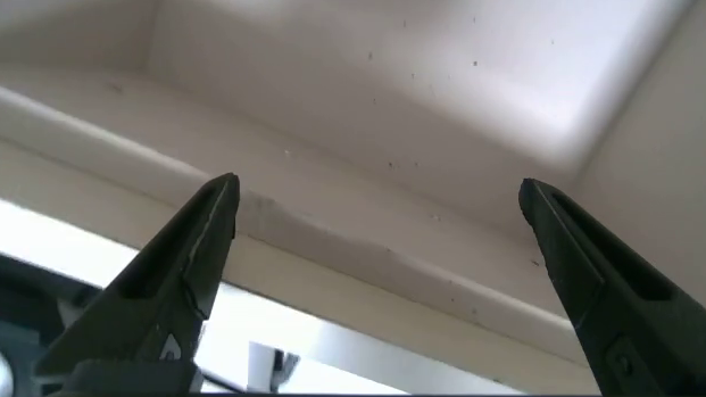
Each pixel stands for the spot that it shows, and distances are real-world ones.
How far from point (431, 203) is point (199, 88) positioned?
0.19 metres

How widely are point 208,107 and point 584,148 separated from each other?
28.3cm

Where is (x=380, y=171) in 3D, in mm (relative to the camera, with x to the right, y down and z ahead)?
(20, -21, 281)

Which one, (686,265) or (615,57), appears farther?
(615,57)

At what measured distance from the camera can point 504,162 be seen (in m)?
0.28

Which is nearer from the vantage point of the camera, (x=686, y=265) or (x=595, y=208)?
(x=686, y=265)

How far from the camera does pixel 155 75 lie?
25.9 centimetres

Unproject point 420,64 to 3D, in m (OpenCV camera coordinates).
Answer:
(0.047, -0.095, 0.262)

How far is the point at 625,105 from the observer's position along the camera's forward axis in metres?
0.27

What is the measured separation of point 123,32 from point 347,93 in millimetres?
144

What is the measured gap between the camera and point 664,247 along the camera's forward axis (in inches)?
7.93

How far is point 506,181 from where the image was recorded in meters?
0.29

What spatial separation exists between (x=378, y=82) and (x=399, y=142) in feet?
0.15

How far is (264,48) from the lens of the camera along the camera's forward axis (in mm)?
255

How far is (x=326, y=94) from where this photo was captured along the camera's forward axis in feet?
0.87

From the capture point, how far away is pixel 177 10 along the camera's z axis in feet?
0.81

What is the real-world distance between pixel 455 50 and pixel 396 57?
0.04 meters

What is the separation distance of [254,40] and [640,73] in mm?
276

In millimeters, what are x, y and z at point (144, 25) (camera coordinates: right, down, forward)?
(-135, -113, 241)

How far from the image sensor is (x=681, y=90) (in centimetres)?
22.9
